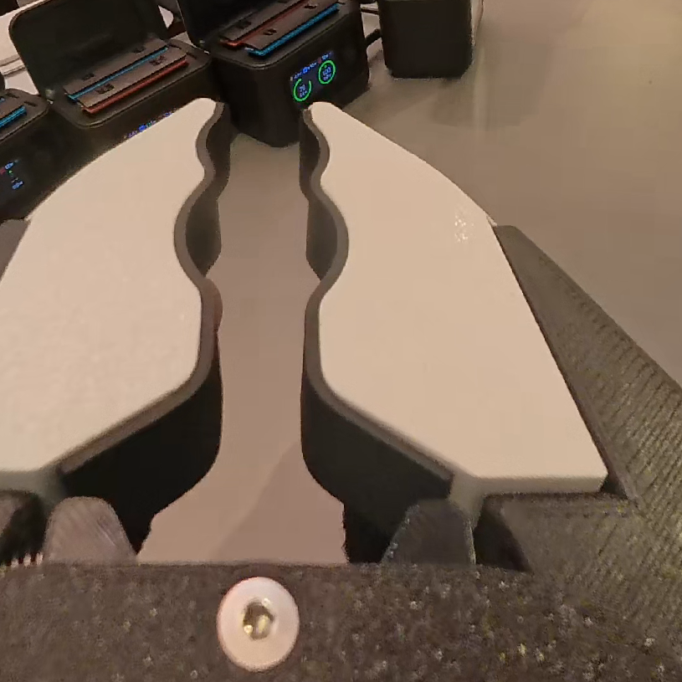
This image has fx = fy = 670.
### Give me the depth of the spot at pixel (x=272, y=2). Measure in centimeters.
The depth is 32.0 centimeters.

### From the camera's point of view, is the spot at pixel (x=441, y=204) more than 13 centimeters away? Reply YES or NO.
NO

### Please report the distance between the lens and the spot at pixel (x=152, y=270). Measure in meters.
Roughly 0.084 meters from the viewpoint.

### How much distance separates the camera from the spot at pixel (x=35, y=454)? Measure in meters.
I'd estimate 0.066 meters.

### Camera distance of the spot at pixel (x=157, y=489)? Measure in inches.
The depth is 3.0 inches.

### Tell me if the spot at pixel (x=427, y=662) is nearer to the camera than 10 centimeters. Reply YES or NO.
YES

